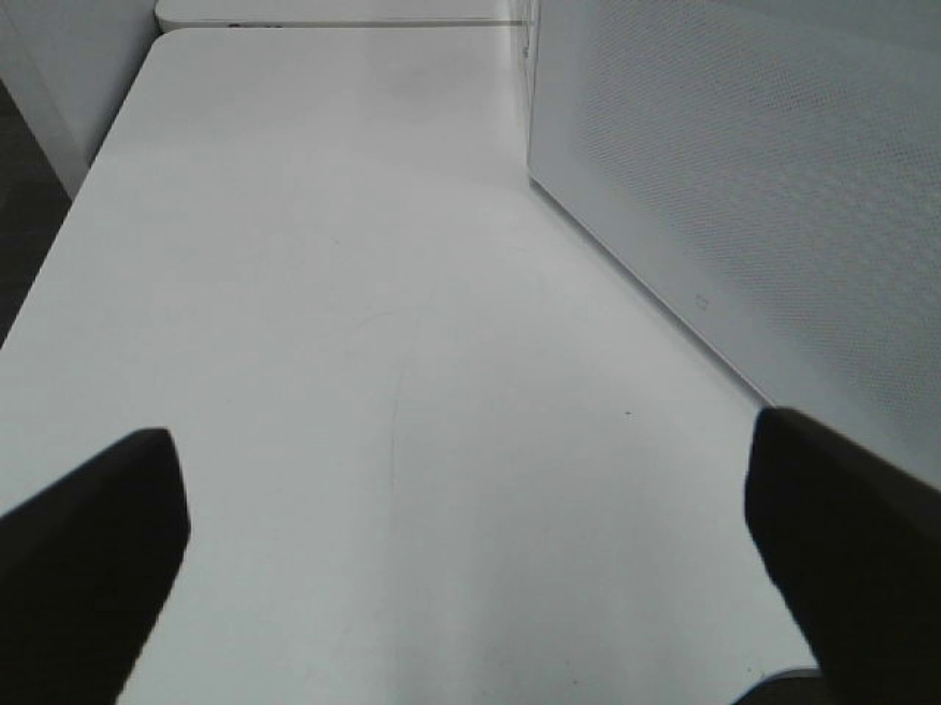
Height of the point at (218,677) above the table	0 cm.
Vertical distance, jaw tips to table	25 cm.
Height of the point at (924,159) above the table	19 cm.
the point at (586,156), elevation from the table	6 cm.
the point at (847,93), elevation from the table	19 cm.
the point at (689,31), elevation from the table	18 cm.
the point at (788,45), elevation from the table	20 cm.
